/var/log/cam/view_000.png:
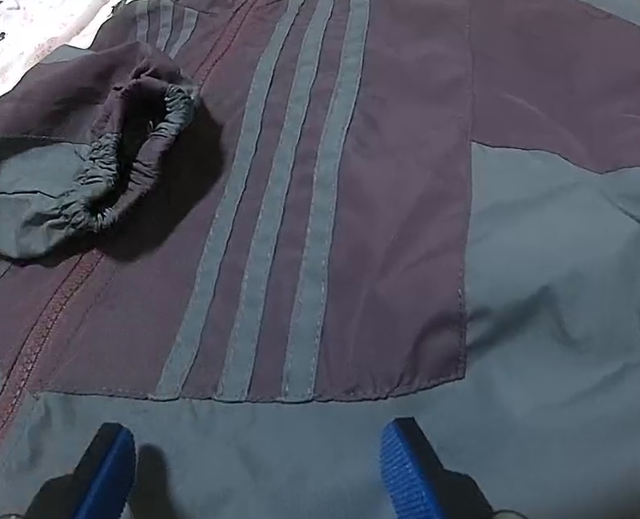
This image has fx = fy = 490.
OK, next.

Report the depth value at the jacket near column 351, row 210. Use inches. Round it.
6 in
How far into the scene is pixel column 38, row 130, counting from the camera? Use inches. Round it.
8 in
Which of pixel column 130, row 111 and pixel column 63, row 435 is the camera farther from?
Pixel column 130, row 111
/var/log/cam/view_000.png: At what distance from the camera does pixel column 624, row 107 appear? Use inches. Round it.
6 in
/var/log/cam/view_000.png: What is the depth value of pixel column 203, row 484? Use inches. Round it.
5 in
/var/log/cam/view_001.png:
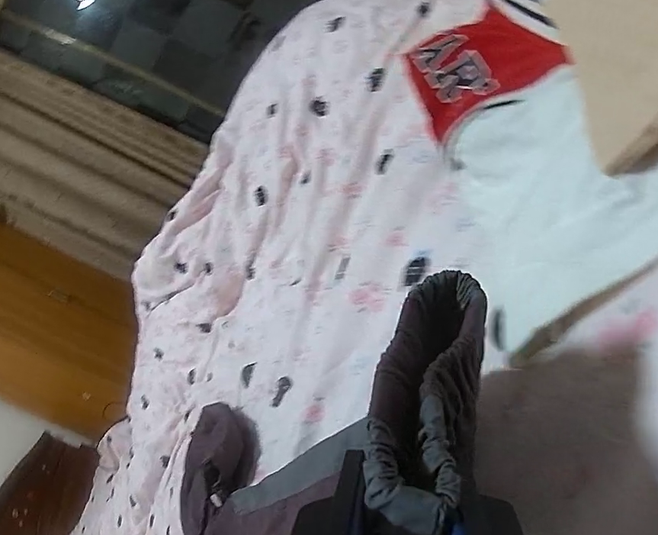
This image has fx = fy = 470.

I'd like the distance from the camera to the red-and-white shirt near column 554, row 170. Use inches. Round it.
7 in
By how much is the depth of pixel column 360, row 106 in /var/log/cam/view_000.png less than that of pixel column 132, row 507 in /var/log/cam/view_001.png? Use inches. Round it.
31 in
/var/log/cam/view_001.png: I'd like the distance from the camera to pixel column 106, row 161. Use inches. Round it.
77 in
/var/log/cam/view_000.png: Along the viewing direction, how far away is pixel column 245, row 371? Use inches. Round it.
5 in
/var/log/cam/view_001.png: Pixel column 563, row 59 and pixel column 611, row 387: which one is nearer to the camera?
Pixel column 611, row 387
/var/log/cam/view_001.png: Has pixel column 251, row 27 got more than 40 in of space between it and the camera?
Yes
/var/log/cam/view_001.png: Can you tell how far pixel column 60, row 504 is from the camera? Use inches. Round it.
60 in
